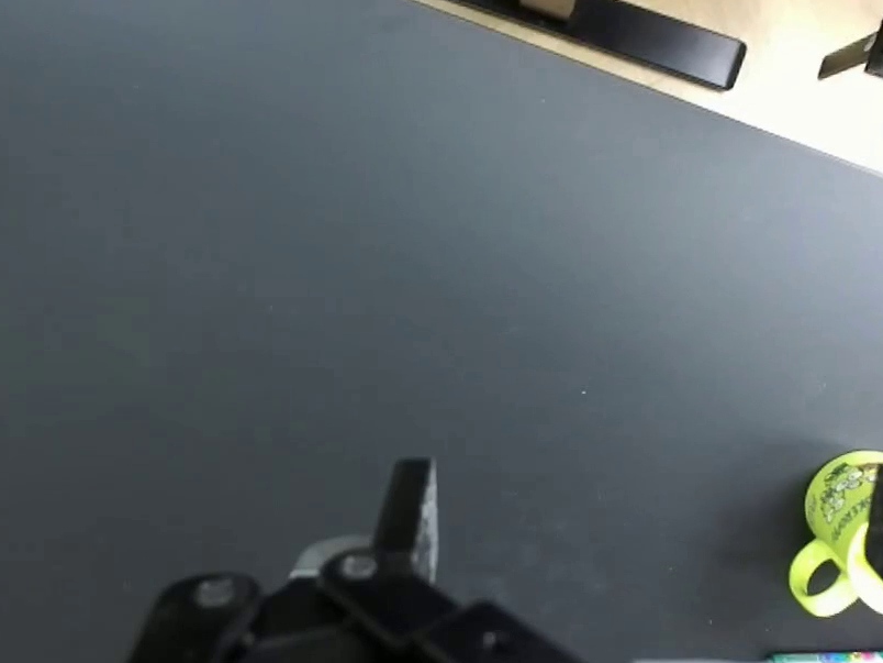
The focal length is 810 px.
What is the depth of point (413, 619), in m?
0.100
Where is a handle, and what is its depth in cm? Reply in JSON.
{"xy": [825, 604], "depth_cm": 54.5}
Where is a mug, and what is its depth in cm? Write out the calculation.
Position in the image: (839, 490)
Edge pixels: (839, 456), (850, 605)
Apparent size = √((850 - 839)² + (605 - 456)²) = 149 px
True size ≈ 10.8 cm
Distance = focal length · true size / apparent size = 810 · 10.8 / 149 = 58.7 cm
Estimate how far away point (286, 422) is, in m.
0.608
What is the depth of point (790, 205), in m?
0.553
